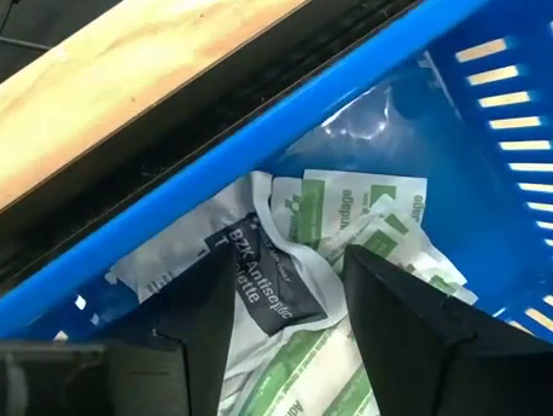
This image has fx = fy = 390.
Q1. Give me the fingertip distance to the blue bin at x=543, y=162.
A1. 7.5 centimeters

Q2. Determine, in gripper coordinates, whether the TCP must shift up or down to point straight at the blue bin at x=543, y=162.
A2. up

